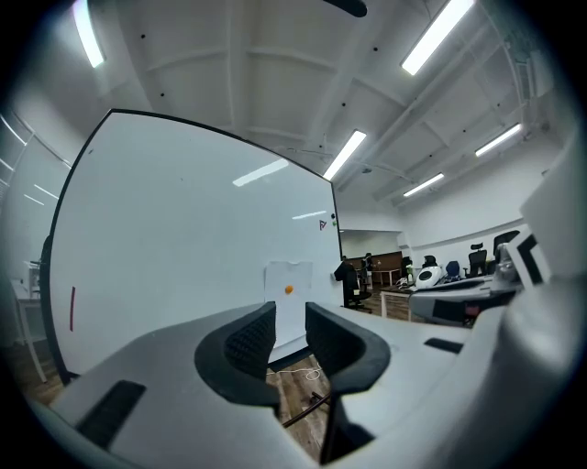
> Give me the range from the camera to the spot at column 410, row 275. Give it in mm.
about 1979 millimetres
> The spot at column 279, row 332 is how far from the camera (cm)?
about 44.5 centimetres
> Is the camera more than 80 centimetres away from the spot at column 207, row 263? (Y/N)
N
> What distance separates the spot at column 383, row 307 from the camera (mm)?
about 1801 millimetres
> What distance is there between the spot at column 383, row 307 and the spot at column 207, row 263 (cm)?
about 244.6 centimetres
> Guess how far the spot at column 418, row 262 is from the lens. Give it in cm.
about 434.5 centimetres
